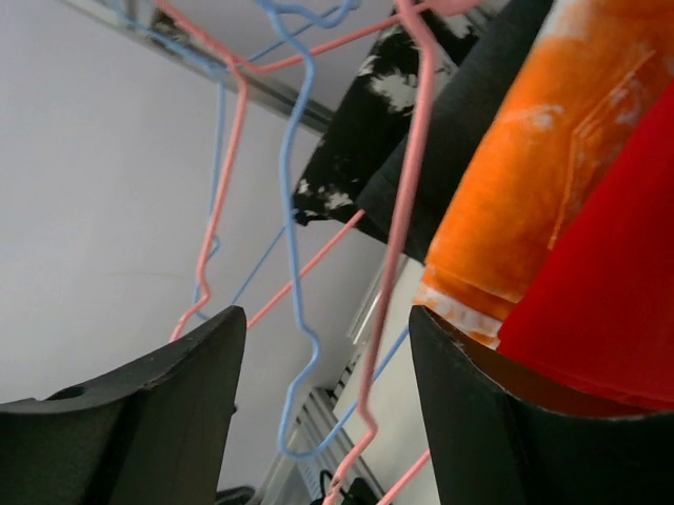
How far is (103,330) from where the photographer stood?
1.978 ft

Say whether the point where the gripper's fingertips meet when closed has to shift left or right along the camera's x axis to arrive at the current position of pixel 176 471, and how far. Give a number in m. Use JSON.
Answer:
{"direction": "left", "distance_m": 0.028}

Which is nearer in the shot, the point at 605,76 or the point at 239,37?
the point at 605,76

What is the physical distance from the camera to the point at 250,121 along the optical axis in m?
0.572

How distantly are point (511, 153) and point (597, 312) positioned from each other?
10.2 cm

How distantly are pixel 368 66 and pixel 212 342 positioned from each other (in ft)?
1.197

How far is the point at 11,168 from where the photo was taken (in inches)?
19.20

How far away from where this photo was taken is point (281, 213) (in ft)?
2.106

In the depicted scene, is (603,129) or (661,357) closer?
(661,357)

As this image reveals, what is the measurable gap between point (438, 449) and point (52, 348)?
648 millimetres

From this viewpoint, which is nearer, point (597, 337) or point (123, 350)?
point (597, 337)

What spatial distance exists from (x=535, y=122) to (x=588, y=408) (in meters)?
0.202

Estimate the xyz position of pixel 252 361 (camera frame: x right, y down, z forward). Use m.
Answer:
(-0.149, 0.185, 0.725)

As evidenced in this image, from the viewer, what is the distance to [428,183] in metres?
0.296

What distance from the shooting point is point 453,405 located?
9.5cm

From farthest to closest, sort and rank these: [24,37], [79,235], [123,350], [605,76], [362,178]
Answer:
[123,350], [79,235], [24,37], [362,178], [605,76]

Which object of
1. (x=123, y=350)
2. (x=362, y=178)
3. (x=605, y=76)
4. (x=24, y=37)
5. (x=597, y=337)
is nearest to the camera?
(x=597, y=337)

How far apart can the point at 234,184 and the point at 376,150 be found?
0.268 meters

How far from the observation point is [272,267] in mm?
670

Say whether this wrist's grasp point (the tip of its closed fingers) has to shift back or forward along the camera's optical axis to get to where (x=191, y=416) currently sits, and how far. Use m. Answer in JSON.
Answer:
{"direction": "back", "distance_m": 0.059}

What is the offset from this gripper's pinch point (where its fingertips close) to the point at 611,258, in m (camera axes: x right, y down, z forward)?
(0.116, -0.019, 0.018)

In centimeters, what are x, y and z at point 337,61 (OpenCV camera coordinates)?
(0.1, -27.3, 57.7)

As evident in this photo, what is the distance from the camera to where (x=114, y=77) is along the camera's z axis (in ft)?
1.614

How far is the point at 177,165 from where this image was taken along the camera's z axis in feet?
1.831

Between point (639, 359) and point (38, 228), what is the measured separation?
623 millimetres

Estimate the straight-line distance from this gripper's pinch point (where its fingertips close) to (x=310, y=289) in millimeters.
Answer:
567

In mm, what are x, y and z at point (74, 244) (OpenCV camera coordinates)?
(-351, -15, 546)
